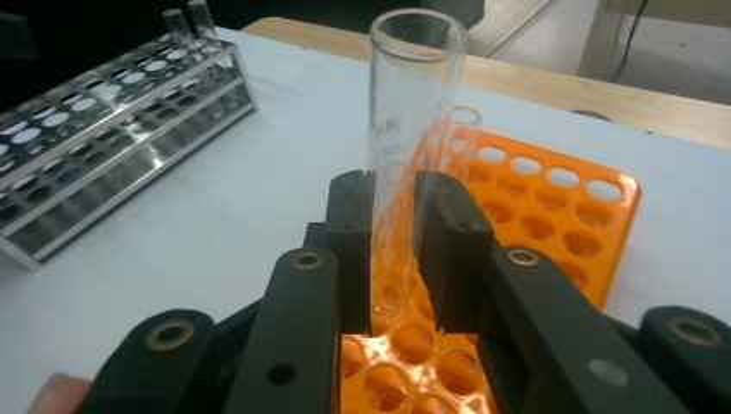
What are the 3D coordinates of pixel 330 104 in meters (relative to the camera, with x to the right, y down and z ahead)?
(-0.037, -0.108, 0.397)

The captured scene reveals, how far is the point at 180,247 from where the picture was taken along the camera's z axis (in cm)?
28.5

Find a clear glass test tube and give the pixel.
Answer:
(414,111)

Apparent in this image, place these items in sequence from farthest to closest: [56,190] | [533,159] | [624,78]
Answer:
[624,78], [56,190], [533,159]

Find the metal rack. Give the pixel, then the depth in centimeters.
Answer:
[102,119], 28.6 centimeters

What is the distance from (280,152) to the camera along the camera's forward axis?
0.35 m

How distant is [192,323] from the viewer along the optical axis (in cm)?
6.0

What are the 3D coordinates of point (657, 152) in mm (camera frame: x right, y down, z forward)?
(230, -43, 292)

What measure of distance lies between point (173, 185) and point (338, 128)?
0.527ft

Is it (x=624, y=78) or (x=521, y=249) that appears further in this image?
(x=624, y=78)

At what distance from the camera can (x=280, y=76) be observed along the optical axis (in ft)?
1.49

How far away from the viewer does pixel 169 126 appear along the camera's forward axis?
1.087 feet

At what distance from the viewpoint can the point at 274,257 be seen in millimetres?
269

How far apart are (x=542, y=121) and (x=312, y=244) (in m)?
0.31

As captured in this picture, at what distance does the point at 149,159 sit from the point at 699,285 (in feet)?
1.36

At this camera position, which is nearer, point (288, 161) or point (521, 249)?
point (521, 249)

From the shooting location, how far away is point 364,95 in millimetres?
402

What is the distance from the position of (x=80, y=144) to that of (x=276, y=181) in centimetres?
14.7

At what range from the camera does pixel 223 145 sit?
36.9 centimetres
